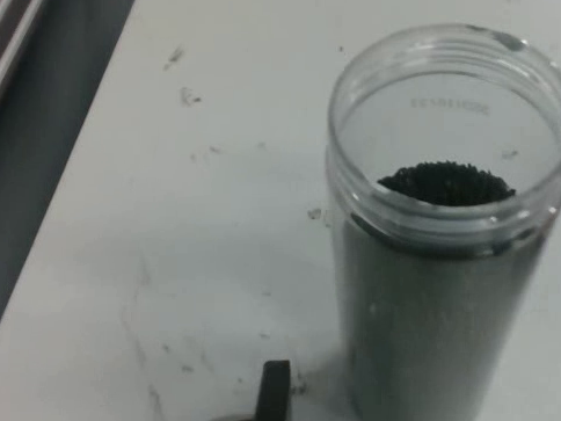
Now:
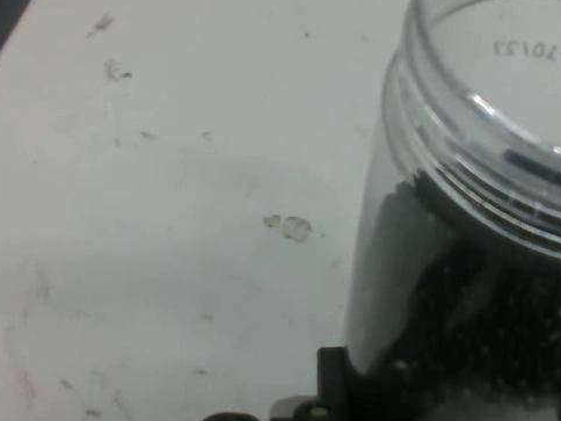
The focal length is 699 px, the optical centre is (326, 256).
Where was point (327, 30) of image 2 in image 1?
[359, 42]
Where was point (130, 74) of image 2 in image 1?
[200, 99]
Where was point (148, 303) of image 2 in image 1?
[222, 285]
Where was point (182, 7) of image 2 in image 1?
[238, 34]
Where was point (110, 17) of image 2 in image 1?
[181, 50]
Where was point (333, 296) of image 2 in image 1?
hidden
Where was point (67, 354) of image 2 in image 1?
[165, 326]
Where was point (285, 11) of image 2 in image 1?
[324, 27]
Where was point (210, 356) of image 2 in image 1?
[269, 324]
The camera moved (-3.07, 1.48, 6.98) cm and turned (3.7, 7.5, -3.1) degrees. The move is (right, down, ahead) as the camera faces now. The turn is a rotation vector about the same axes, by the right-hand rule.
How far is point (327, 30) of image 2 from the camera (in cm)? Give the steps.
Match in image 1: (359, 42)
Lens distortion: small
Corrected for the turn = (359, 42) rotated by (-3.7, -7.5, 3.1) degrees = (278, 90)
Parallax in y = 90 - 30 = 60 px
Pixels from centre = 90 - 256 = -166 px
Depth = (focal length * move down - pixels from centre * move ahead) / parallax = (699 * 1.48 - (-166) * 6.98) / 60 = (1034.52 - (-1158.68)) / 60 = 2193.2 / 60 = 36.6 cm
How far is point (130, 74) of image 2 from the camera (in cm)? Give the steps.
Match in image 1: (200, 99)
Lens distortion: small
Corrected for the turn = (200, 99) rotated by (-3.7, -7.5, 3.1) degrees = (113, 132)
Parallax in y = 132 - 74 = 58 px
Pixels from centre = 132 - 256 = -124 px
Depth = (focal length * move down - pixels from centre * move ahead) / parallax = (699 * 1.48 - (-124) * 6.98) / 58 = (1034.52 - (-865.52)) / 58 = 1900.04 / 58 = 32.8 cm
